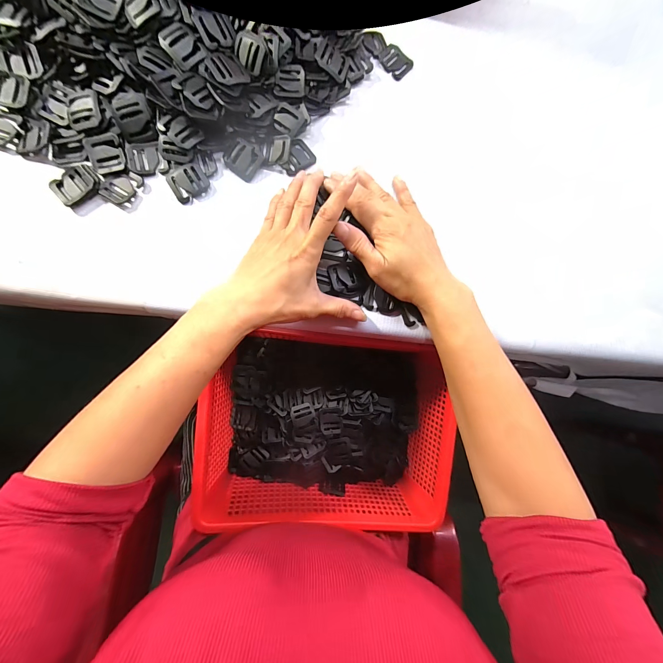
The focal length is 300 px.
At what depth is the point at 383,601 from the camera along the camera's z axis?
0.589 ft

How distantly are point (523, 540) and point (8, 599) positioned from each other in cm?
31.9

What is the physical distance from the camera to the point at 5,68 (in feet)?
0.891

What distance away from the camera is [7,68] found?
0.272 meters

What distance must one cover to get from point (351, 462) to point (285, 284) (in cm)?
27.3

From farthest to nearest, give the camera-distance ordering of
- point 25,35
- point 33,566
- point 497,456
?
1. point 25,35
2. point 497,456
3. point 33,566

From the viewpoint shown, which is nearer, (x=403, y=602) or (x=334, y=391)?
(x=403, y=602)

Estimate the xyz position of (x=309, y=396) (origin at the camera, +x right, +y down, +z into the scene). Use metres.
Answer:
(-0.030, 0.086, 0.393)

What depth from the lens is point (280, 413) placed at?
382 millimetres

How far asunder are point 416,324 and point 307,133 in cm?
23.0

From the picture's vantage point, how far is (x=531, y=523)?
0.750 ft

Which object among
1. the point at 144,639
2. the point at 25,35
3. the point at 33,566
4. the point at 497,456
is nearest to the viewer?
the point at 144,639

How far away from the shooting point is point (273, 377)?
39.2 cm

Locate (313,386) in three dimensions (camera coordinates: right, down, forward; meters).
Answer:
(-0.024, 0.073, 0.397)

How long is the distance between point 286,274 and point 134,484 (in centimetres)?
21.0

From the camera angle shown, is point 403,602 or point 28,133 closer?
point 403,602

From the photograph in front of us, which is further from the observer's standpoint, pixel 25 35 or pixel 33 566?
pixel 25 35

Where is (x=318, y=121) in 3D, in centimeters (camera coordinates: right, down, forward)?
(-1.4, -22.6, 32.1)

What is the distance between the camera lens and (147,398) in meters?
0.217

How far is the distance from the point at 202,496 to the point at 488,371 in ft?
1.040

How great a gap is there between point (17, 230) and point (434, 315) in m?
1.118

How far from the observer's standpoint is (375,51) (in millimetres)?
329

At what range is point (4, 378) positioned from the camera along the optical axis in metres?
1.038
